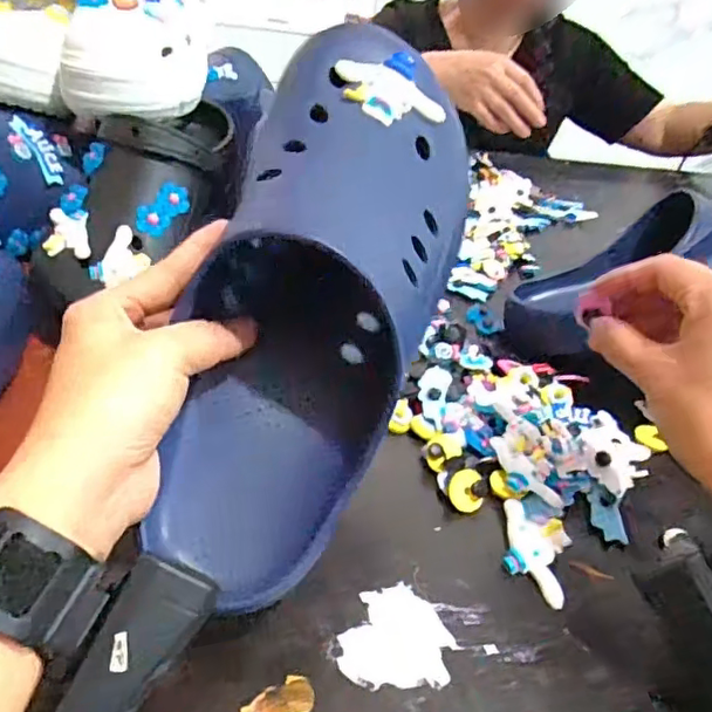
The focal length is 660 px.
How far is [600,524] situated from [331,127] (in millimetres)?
277

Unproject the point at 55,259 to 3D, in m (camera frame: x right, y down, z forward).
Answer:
(-0.220, -0.071, 0.483)

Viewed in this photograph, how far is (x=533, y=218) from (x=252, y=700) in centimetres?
65.4

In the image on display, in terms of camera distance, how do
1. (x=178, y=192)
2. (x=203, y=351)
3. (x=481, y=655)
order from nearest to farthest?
(x=203, y=351), (x=481, y=655), (x=178, y=192)

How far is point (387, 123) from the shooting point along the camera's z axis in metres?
0.333

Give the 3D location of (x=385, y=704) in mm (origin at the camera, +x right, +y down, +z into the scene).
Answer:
(13, 157, 297)

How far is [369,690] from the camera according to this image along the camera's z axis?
302 millimetres

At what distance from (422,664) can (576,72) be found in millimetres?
1178

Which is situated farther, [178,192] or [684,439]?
[178,192]

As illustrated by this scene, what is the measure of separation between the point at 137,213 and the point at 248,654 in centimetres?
32.8

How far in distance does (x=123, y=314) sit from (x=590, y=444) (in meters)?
0.302

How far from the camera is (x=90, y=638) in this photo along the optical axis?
0.787 ft

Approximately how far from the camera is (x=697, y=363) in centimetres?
29.9

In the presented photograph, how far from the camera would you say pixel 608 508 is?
406 millimetres

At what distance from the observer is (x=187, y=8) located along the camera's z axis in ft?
1.959

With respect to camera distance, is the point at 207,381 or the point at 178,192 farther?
the point at 178,192

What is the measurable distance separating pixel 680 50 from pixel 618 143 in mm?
526

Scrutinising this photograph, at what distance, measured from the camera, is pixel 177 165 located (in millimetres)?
511

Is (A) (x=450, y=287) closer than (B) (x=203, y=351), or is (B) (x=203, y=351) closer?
(B) (x=203, y=351)

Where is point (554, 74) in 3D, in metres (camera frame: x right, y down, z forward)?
(0.368, -0.521, 1.223)

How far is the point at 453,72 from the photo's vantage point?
34.44 inches

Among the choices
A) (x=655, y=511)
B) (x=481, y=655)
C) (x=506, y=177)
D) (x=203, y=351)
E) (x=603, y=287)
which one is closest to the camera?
(x=203, y=351)

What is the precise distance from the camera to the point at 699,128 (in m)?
1.092
